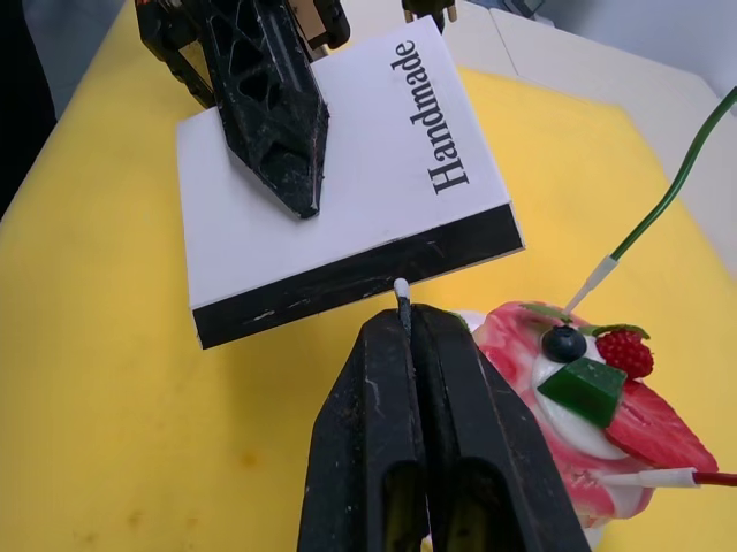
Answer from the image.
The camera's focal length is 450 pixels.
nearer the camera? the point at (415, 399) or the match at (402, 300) The point at (415, 399) is in front.
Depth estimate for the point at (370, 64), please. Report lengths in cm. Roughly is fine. About 12 centimeters.
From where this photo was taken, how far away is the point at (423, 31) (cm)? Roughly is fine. Around 12 centimeters.
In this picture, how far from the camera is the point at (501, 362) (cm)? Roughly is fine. 17 centimeters.
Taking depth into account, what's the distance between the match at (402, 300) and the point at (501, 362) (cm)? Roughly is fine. Close to 9 centimeters.
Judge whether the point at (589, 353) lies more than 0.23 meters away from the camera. no
